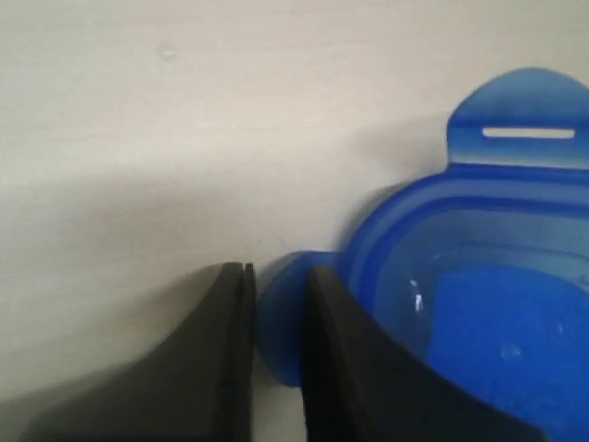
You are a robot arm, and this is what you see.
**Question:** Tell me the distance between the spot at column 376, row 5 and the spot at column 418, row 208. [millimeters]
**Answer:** 54 mm

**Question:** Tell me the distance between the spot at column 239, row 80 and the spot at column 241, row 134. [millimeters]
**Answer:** 13 mm

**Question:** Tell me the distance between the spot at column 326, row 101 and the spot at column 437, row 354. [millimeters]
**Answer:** 68 mm

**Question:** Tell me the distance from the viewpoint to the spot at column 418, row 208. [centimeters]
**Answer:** 12.7 cm

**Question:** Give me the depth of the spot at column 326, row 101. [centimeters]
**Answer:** 12.7 cm

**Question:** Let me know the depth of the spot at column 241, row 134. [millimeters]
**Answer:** 122 mm

